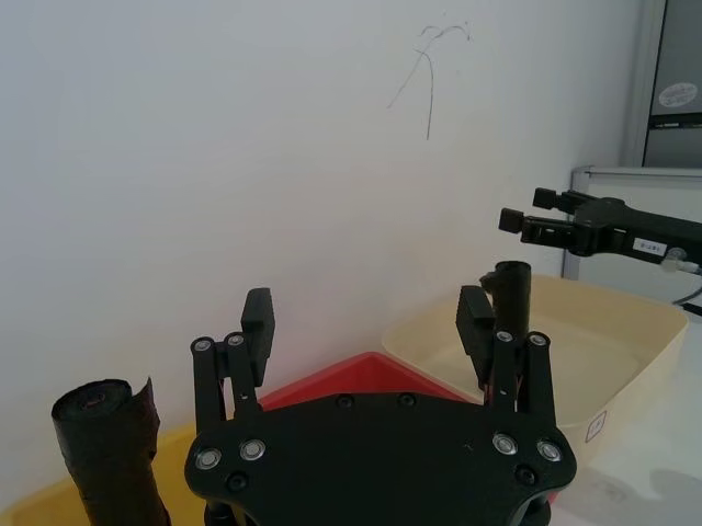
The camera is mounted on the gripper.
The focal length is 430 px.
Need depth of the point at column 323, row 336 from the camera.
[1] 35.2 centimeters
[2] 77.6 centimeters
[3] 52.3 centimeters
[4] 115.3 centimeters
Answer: 3
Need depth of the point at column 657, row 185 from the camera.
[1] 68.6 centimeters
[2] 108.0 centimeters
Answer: 1
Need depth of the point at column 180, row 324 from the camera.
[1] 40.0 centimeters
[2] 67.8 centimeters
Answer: 1
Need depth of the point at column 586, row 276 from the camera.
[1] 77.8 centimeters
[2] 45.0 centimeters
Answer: 1
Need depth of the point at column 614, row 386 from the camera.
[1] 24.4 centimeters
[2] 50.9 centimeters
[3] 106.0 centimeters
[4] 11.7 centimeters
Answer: 2
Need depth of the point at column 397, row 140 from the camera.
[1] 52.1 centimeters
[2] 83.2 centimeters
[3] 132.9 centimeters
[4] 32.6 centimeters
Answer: 1
